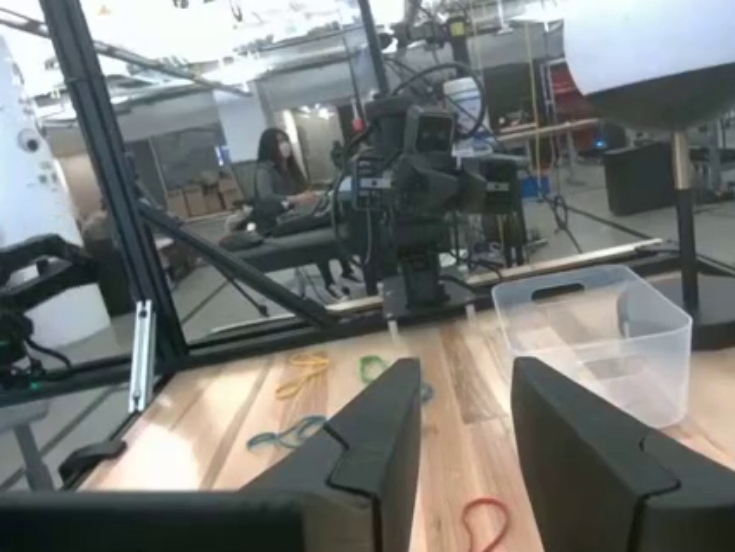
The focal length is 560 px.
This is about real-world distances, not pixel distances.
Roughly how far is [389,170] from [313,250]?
0.69 m

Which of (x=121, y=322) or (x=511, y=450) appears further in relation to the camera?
(x=121, y=322)

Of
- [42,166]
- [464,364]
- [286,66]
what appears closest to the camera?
[464,364]

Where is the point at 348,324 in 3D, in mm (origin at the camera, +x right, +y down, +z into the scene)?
(-24, 66, 776)

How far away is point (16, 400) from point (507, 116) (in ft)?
11.31

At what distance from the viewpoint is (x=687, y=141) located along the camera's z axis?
1.725ft

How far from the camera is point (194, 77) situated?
13.213ft

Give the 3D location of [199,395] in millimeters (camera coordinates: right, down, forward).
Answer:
(-199, 144, 694)

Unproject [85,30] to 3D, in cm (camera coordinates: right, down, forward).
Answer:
(-33.7, -29.6, 70.7)

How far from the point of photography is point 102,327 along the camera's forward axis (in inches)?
164.21

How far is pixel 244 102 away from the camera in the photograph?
4.07 metres

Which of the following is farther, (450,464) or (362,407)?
(450,464)

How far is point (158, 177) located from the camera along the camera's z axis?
4.14 metres

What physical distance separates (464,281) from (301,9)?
366.1cm

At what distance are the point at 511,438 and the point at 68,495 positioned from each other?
454 millimetres

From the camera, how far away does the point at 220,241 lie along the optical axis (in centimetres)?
134.6

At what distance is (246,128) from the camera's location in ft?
13.44

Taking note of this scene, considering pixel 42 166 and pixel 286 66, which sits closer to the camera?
pixel 42 166

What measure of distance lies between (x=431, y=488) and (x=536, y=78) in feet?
12.18

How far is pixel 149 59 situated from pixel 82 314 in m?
1.83

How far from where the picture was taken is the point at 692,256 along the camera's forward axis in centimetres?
55.8

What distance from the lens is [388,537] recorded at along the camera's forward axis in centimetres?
6.6

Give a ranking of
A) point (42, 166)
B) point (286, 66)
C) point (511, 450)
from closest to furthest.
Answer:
1. point (511, 450)
2. point (42, 166)
3. point (286, 66)
